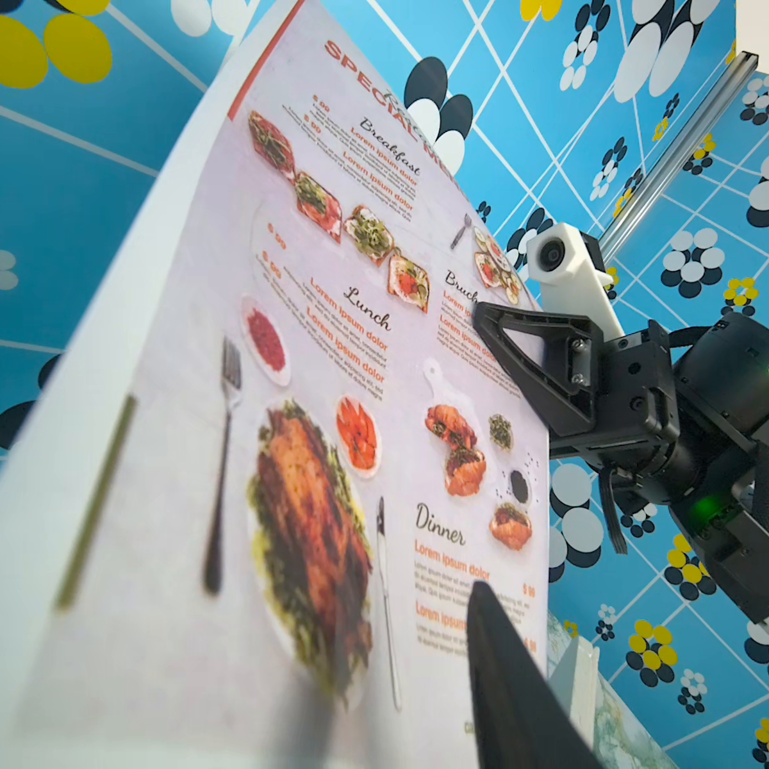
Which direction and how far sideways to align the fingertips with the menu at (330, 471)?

Roughly 18 mm to the left.

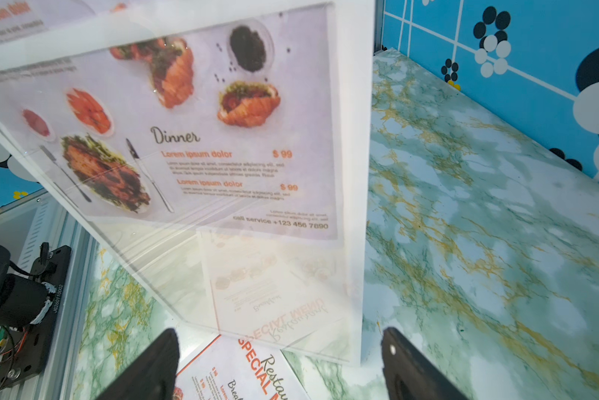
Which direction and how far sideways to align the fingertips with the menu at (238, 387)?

Roughly 41 mm to the left.

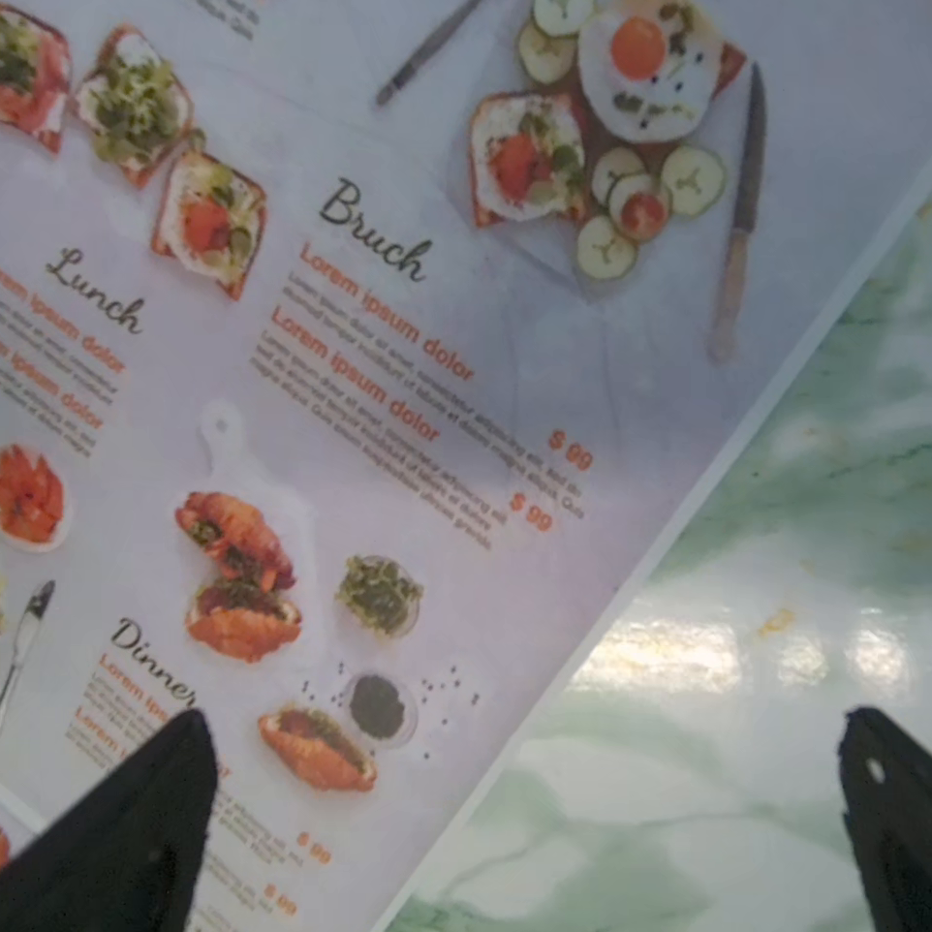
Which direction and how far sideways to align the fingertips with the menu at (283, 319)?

Roughly 47 mm to the left.

